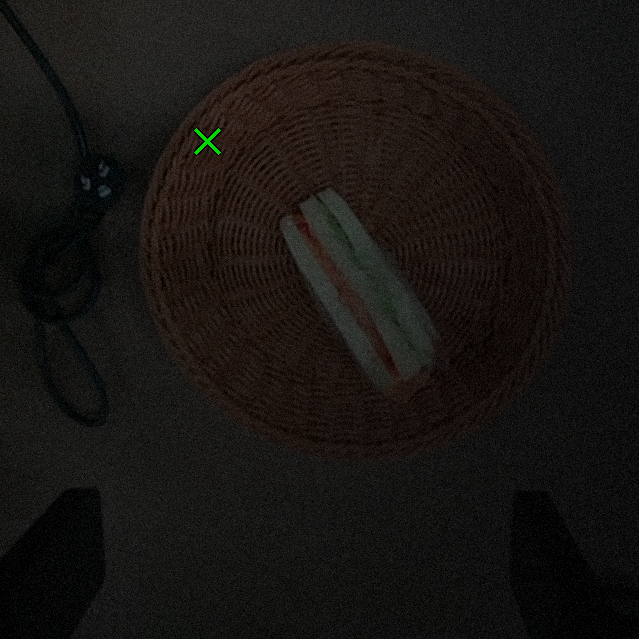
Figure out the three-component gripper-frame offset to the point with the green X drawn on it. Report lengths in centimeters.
9.1 cm left; 9.0 cm up; 32.3 cm forward

